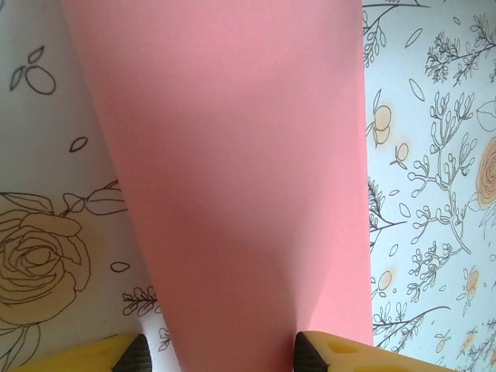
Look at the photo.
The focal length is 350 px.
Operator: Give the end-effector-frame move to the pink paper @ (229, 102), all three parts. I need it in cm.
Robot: 0.2 centimeters right, 6.0 centimeters up, 1.6 centimeters forward
